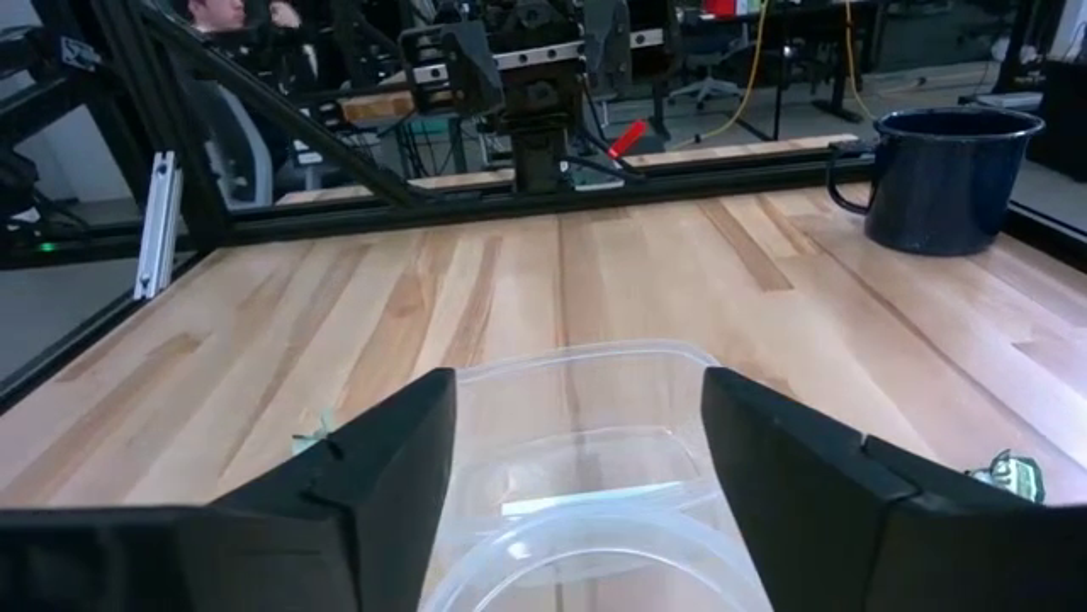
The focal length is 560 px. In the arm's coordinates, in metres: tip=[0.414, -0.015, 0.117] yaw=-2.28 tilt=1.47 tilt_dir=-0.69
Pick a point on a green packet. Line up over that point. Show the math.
Green packet: pixel (1013, 473)
Spot straight below the gripper: below the image
Gap right in the image ≈ 0.166 m
Gap up in the image ≈ 0.079 m
Image right, in the arm's axes = (cos(yaw), sin(yaw)) = (cos(-2.28), sin(-2.28)) = (-0.651, -0.759)
Image up, in the arm's axes = (-sin(yaw), cos(yaw)) = (0.759, -0.651)
Move = gap right × image right + gap up × image up = 0.166 × (-0.651, -0.759) + 0.079 × (0.759, -0.651) = (-0.048, -0.177) m
New position = tip + move = (0.414, -0.015) + (-0.048, -0.177) = (0.366, -0.192) m
Length of the move = √((-0.048)² + (-0.177)²) = 0.183 m
Lined up before the move (within 0.02 m)? 0.183 ≥ 0.02, so no
